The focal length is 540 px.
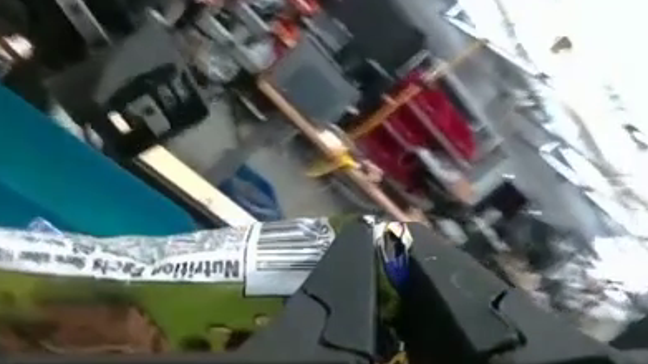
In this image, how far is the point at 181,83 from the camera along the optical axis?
27.6 cm

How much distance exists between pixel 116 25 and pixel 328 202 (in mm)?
3391

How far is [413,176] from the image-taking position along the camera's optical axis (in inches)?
155.39

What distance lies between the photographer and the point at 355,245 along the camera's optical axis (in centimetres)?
9.3

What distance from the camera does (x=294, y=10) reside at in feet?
6.787

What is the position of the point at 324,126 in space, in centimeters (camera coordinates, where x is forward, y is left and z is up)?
(226.4, -0.1, 23.7)

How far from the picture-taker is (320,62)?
2126 millimetres

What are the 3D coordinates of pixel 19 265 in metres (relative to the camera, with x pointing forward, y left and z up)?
(0.109, 0.061, -0.017)

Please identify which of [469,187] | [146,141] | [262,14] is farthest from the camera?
[469,187]

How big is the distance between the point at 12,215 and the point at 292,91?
176.8cm

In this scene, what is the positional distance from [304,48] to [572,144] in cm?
300.8

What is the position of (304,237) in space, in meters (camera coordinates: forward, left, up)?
(0.110, 0.004, -0.011)

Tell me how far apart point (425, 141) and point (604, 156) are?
1.541 m

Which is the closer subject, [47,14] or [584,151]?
[47,14]

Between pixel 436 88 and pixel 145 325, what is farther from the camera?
pixel 436 88

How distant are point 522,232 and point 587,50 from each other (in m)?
1.514

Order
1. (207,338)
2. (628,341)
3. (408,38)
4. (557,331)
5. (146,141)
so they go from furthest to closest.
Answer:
(408,38) → (628,341) → (146,141) → (207,338) → (557,331)

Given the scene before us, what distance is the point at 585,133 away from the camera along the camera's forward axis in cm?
422.0

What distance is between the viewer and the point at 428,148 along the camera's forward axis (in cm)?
393.7

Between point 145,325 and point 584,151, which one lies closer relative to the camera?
point 145,325

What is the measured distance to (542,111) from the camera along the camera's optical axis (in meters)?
4.174

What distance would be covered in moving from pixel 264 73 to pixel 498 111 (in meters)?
2.590

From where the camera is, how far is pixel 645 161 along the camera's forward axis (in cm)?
418.6
